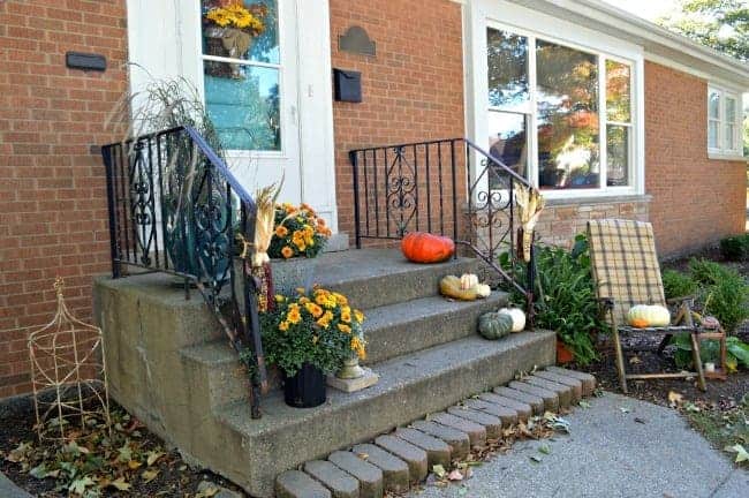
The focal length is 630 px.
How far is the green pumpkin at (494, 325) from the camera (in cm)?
363.5
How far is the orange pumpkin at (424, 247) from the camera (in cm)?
406.6
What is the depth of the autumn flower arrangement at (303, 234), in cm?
298.0
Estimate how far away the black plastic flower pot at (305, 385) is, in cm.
254.3
